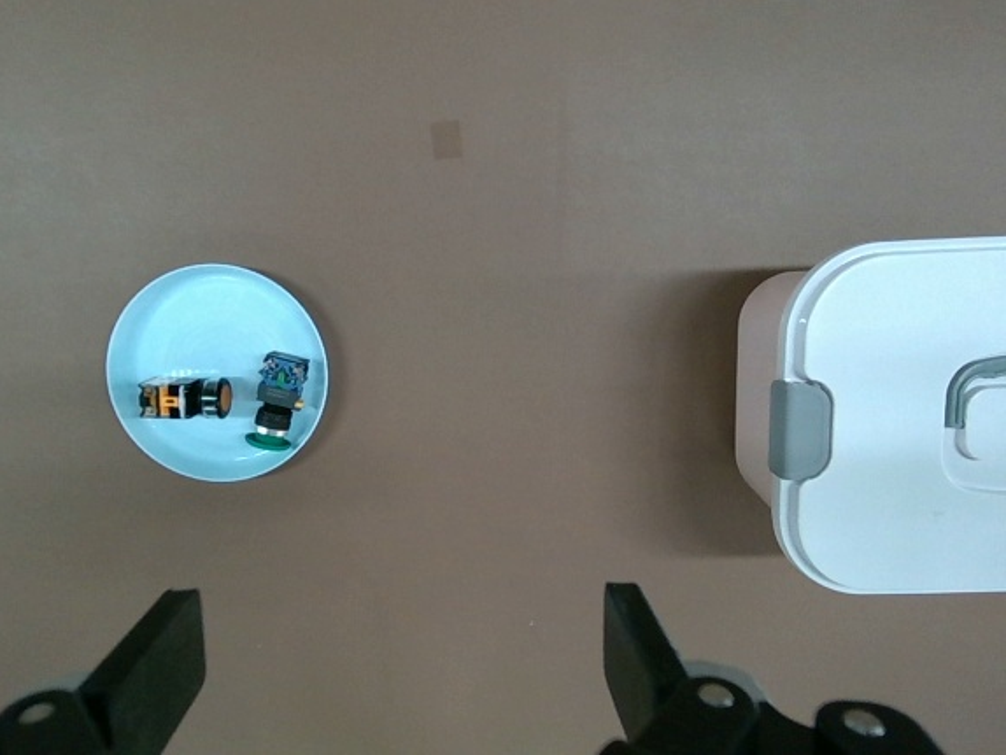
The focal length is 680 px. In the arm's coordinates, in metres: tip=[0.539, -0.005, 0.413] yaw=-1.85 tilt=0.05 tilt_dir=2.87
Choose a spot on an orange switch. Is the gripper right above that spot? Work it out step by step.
Orange switch: pixel (179, 400)
Going straight down, the gripper lands at: (439, 346)
Gap right in the picture: about -0.209 m
Gap up in the picture: about -0.033 m
Picture right, in the arm's axes = (cos(yaw), sin(yaw)) = (cos(-1.85), sin(-1.85)) = (-0.276, -0.961)
Picture up, in the arm's axes = (-sin(yaw), cos(yaw)) = (0.961, -0.276)
Move = gap right * picture right + gap up * picture up = -0.209 * (-0.276, -0.961) + (-0.033) * (0.961, -0.276) = (0.026, 0.210) m
New position = tip + move = (0.539, -0.005) + (0.026, 0.210) = (0.565, 0.205) m
Distance to move = sqrt(0.026^2 + 0.210^2) = 0.212 m
Lined up (within 0.02 m)? 0.212 >= 0.02, so no
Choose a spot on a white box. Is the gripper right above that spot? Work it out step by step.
White box: pixel (901, 423)
Going straight down, the gripper lands at: (439, 346)
Gap right in the picture: about 0.298 m
Gap up in the picture: about -0.033 m
Picture right, in the arm's axes = (cos(yaw), sin(yaw)) = (cos(-1.85), sin(-1.85)) = (-0.276, -0.961)
Picture up, in the arm's axes = (-sin(yaw), cos(yaw)) = (0.961, -0.276)
Move = gap right * picture right + gap up * picture up = 0.298 * (-0.276, -0.961) + (-0.033) * (0.961, -0.276) = (-0.114, -0.277) m
New position = tip + move = (0.539, -0.005) + (-0.114, -0.277) = (0.425, -0.282) m
Distance to move = sqrt((-0.114)^2 + (-0.277)^2) = 0.300 m
Lined up (within 0.02 m)? 0.300 >= 0.02, so no
